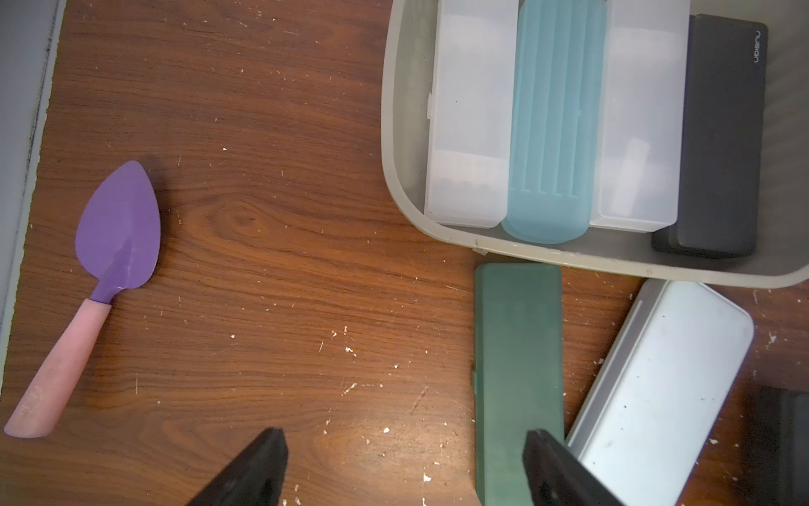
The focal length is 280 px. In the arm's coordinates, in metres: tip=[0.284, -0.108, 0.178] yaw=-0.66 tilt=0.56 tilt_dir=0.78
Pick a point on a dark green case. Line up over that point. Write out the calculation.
Dark green case: pixel (517, 372)
Going straight down, the gripper lands at: (390, 342)
Gap right in the image ~ 0.107 m
Gap up in the image ~ -0.020 m
Image right, in the arm's axes = (cos(yaw), sin(yaw)) = (cos(-0.66), sin(-0.66)) = (0.790, -0.613)
Image up, in the arm's axes = (-sin(yaw), cos(yaw)) = (0.613, 0.790)
Move = gap right * image right + gap up * image up = 0.107 * (0.790, -0.613) + (-0.020) * (0.613, 0.790) = (0.072, -0.081) m
Target = tip + move = (0.284, -0.108) + (0.072, -0.081) = (0.356, -0.189) m
Distance to move = sqrt(0.072**2 + (-0.081)**2) = 0.108 m
Already lined up (within 0.02 m)? 0.108 >= 0.02, so no
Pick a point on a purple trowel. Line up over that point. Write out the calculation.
Purple trowel: pixel (119, 227)
Going straight down, the gripper lands at: (390, 342)
Gap right in the image ~ -0.237 m
Gap up in the image ~ 0.096 m
Image right, in the arm's axes = (cos(yaw), sin(yaw)) = (cos(-0.66), sin(-0.66)) = (0.790, -0.613)
Image up, in the arm's axes = (-sin(yaw), cos(yaw)) = (0.613, 0.790)
Move = gap right * image right + gap up * image up = -0.237 * (0.790, -0.613) + 0.096 * (0.613, 0.790) = (-0.128, 0.221) m
Target = tip + move = (0.284, -0.108) + (-0.128, 0.221) = (0.156, 0.113) m
Distance to move = sqrt((-0.128)**2 + 0.221**2) = 0.255 m
Already lined up (within 0.02 m)? 0.255 >= 0.02, so no
